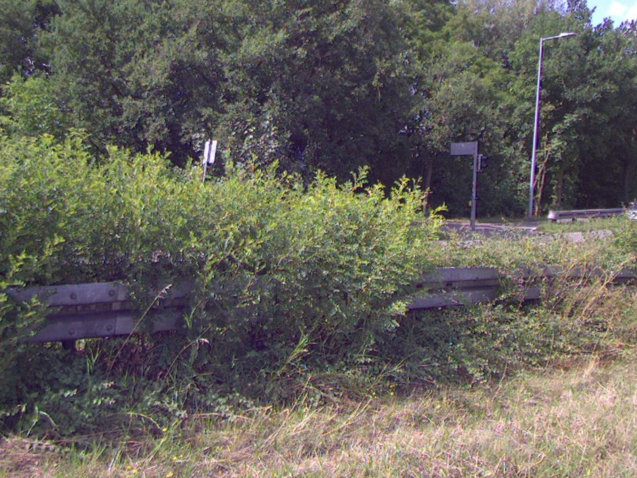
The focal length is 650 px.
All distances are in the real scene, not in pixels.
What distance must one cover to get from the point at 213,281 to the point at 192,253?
25cm

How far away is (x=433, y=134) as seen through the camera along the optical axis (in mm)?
29300

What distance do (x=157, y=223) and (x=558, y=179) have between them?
39.2 m

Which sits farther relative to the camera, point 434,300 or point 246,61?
point 246,61

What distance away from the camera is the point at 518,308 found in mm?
5832

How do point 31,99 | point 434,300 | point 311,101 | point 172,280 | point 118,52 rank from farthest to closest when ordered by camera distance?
point 31,99
point 118,52
point 311,101
point 434,300
point 172,280

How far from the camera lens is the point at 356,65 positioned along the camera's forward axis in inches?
949

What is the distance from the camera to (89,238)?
3.68 meters

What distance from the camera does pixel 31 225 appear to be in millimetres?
3320

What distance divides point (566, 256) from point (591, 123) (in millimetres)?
32046

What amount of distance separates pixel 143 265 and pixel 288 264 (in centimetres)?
90

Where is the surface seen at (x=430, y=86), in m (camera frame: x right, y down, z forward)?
(4.80, -6.41, 28.85)

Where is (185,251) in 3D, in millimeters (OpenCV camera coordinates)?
(-802, 75, 3831)

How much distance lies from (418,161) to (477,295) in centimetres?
2675

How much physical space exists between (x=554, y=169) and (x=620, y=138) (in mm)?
7763

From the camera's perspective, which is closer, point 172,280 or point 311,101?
point 172,280

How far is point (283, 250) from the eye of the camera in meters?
3.93

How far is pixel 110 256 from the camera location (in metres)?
3.68

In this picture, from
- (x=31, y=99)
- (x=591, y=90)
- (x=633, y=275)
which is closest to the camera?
(x=633, y=275)

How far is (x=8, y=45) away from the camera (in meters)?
36.2

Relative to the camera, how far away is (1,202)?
337 cm

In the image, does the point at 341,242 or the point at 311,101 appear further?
the point at 311,101

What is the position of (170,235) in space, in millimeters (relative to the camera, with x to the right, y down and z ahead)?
(-945, -21, 4046)
